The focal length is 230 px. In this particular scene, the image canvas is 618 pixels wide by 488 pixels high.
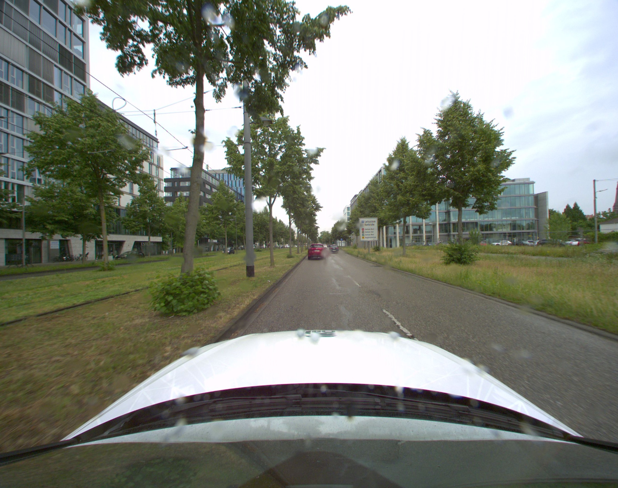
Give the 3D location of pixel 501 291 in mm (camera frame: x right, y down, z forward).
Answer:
(5125, 1309, 6310)

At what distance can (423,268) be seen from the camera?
1168cm

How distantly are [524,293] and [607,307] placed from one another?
1.61 meters

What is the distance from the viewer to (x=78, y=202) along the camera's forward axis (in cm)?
2301

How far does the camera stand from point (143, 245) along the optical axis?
51.8m

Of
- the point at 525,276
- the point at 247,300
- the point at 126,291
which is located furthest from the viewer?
the point at 525,276

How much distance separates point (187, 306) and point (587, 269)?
15018 mm

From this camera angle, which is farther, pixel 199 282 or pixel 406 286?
pixel 406 286

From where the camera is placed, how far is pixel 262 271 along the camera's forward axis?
12174 mm

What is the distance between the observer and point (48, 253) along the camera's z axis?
3300 cm

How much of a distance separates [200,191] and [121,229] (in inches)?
1506

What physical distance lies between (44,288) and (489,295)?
1491 centimetres

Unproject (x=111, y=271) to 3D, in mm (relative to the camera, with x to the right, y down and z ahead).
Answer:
(-13047, 1871, 14927)

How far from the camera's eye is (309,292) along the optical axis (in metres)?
7.35

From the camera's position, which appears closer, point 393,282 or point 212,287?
point 212,287

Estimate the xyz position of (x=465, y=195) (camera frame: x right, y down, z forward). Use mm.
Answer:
(11040, -3360, 16778)

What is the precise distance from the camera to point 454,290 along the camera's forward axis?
7.24m

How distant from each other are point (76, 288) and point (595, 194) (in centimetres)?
4974

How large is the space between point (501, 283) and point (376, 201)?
26433 millimetres

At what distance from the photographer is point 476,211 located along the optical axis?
585 inches

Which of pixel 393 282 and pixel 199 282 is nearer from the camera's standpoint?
pixel 199 282

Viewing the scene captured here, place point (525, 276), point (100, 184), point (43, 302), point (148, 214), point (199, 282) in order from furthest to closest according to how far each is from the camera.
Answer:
point (148, 214), point (100, 184), point (525, 276), point (43, 302), point (199, 282)

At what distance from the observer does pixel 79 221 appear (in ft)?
79.9
